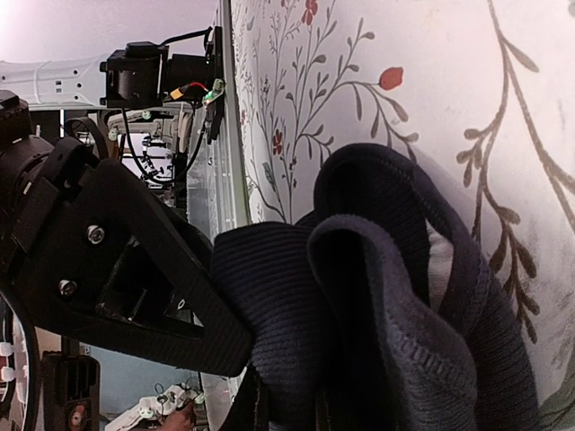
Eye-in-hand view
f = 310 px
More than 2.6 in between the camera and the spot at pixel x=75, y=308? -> Yep.
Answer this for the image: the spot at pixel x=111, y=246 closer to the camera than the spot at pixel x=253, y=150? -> Yep.
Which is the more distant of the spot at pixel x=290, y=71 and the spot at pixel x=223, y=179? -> The spot at pixel x=223, y=179.
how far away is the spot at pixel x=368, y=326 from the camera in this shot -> 3.3 in.
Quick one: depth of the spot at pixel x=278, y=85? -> 6.8 in.
